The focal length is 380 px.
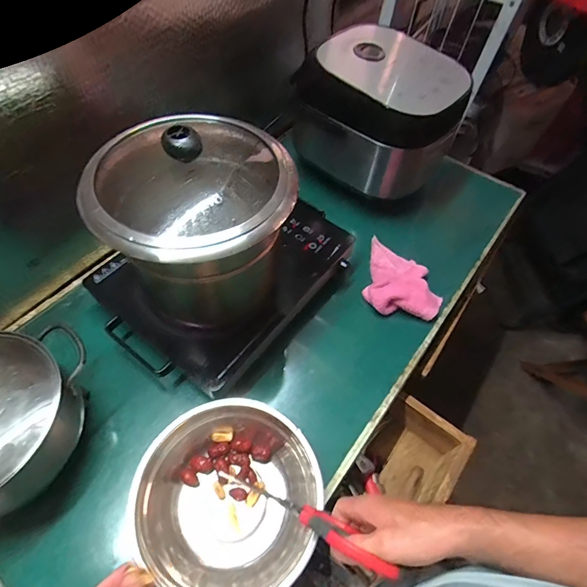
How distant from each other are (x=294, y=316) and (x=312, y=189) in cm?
42.6

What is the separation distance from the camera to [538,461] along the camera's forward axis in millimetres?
1389

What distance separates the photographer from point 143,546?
43.7 centimetres

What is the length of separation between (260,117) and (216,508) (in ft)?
2.660

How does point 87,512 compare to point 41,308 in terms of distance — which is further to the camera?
point 41,308

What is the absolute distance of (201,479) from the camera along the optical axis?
21.57 inches

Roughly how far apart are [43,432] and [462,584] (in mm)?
465

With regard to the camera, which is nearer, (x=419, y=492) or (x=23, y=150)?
(x=23, y=150)

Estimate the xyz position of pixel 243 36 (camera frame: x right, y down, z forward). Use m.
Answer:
(-0.103, -0.530, 0.784)

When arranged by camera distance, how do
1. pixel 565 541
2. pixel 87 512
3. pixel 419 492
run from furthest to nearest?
pixel 419 492 > pixel 87 512 > pixel 565 541

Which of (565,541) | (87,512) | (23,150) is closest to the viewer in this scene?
(565,541)

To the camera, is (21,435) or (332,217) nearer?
(21,435)

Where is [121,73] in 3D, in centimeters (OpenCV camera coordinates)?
(-27.4, -35.1, 60.5)

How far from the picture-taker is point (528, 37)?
1.307 m

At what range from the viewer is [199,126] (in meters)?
0.553

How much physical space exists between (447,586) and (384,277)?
50.5cm

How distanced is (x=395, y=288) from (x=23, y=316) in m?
0.685

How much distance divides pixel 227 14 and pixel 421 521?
2.773ft

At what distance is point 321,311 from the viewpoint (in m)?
0.690

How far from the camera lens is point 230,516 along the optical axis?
0.517 m

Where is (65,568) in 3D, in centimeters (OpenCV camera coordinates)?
(-28.4, 34.4, 47.5)

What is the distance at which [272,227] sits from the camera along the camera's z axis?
445 millimetres

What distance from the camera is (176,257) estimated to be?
16.78 inches
